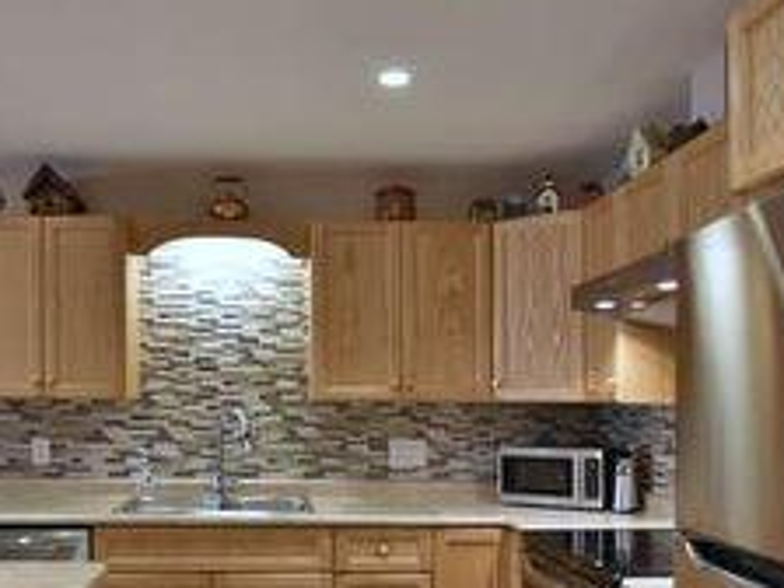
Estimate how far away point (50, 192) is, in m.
3.715
